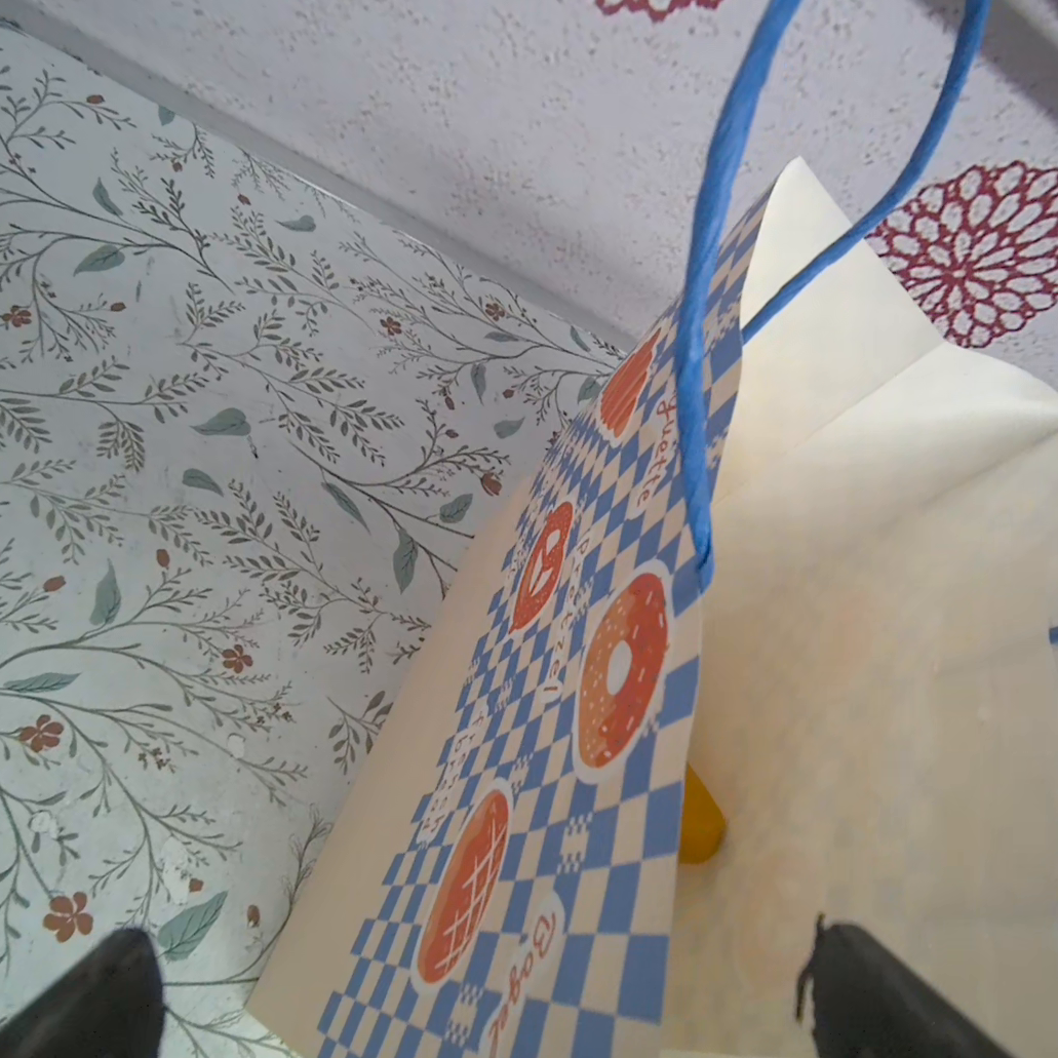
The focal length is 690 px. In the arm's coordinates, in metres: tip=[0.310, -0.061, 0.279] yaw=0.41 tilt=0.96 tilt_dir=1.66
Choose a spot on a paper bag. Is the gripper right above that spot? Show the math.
Paper bag: pixel (502, 952)
Going straight down, the gripper lands at: (240, 930)
Offset right in the image ≈ 0.029 m
Offset up in the image ≈ -0.001 m
Image right, in the arm's axes = (cos(yaw), sin(yaw)) = (cos(0.41), sin(0.41)) = (0.917, 0.399)
Image up, in the arm's axes = (-sin(yaw), cos(yaw)) = (-0.399, 0.917)
Move = offset right * image right + offset up * image up = 0.029 * (0.917, 0.399) + (-0.001) * (-0.399, 0.917) = (0.027, 0.011) m
Target = tip + move = (0.310, -0.061) + (0.027, 0.011) = (0.337, -0.050) m
Distance to move = sqrt(0.027^2 + 0.011^2) = 0.029 m
Lined up (within 0.02 m)? 0.029 >= 0.02, so no
